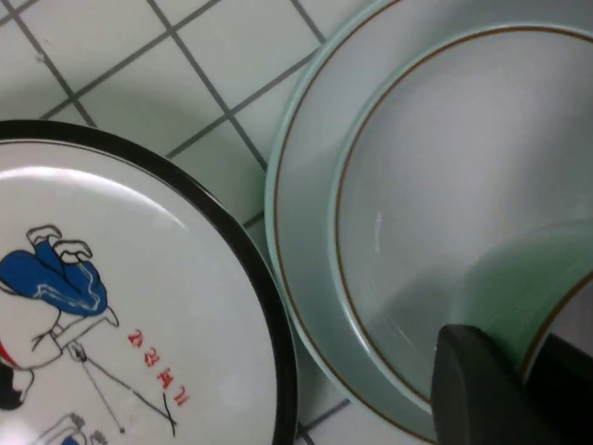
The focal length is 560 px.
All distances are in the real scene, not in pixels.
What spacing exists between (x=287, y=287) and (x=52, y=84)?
12.3 cm

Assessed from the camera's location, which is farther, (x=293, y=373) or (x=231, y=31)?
(x=231, y=31)

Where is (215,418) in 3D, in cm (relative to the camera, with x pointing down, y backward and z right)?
(7.5, -21.1, -3.1)

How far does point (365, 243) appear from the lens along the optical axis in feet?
0.702

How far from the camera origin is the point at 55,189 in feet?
0.681

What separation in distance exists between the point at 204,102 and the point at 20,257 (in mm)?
93

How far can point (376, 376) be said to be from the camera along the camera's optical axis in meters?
0.209

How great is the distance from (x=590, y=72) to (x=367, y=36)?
8.4 cm

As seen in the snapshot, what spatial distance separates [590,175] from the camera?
0.219 m

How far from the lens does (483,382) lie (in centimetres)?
9.5

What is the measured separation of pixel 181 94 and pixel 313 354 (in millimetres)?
114

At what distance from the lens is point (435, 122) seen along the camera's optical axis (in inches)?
8.55

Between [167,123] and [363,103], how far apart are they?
0.255ft

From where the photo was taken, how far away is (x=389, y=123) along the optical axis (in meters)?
0.214

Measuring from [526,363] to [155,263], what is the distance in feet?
0.477

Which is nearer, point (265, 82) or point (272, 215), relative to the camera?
point (272, 215)

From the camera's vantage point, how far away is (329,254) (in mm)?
209

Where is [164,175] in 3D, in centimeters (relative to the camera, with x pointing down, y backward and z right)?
(-1.7, -19.8, -4.7)

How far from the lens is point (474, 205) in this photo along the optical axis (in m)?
0.221

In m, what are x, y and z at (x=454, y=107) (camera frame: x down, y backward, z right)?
(-0.044, -0.217, 0.061)
